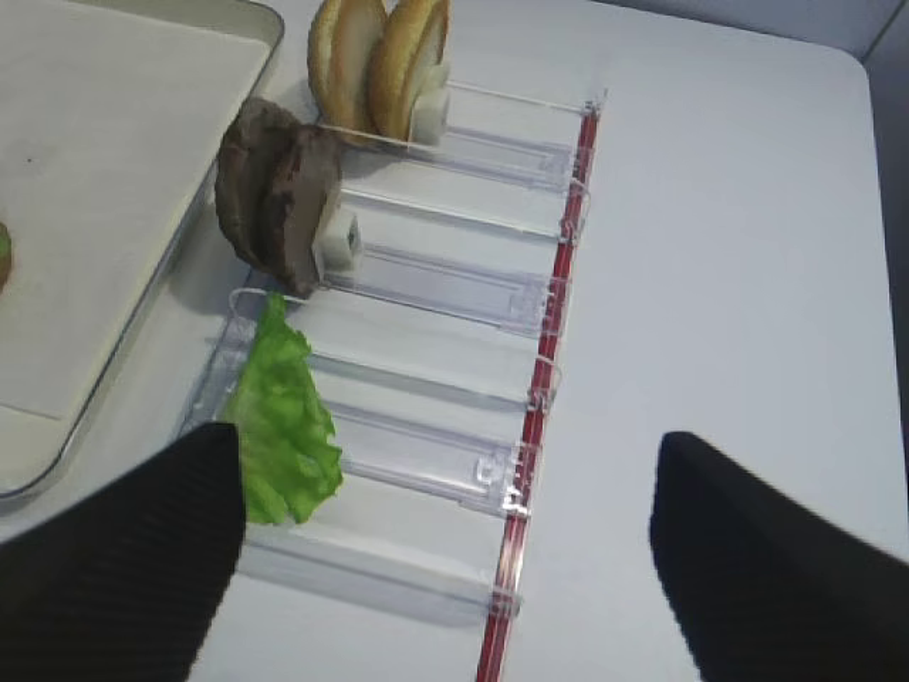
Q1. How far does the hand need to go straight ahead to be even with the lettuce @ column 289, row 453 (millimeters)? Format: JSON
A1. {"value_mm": 160}

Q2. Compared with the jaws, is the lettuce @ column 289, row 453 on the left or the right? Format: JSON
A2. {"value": "left"}

